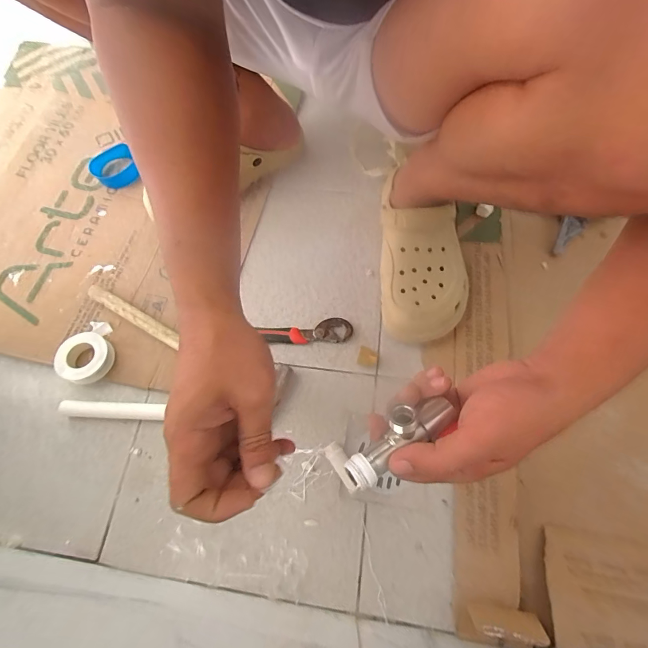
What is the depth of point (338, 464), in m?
0.42
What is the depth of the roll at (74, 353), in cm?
48.6
